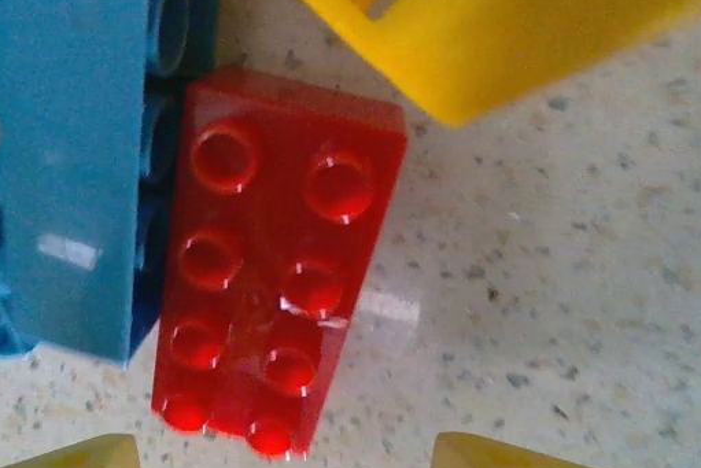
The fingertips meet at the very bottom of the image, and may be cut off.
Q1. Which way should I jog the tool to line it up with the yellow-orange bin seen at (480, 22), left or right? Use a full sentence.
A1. Relative to the end effector, the yellow-orange bin seen at (480, 22) falls on the right.

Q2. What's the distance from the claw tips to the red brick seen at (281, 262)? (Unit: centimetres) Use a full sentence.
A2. The gap between the jaw tips and the red brick seen at (281, 262) is about 3.7 centimetres.

